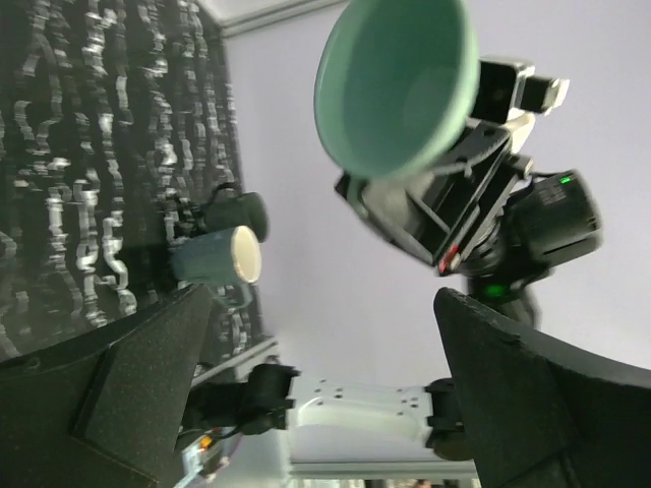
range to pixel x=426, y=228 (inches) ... 10.1
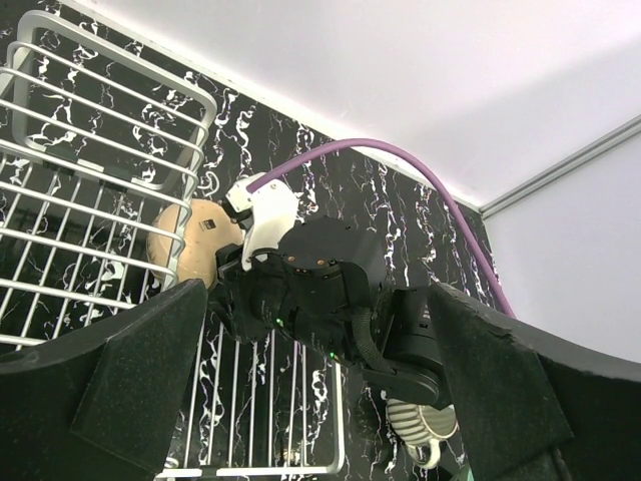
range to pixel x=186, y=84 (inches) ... 13.3
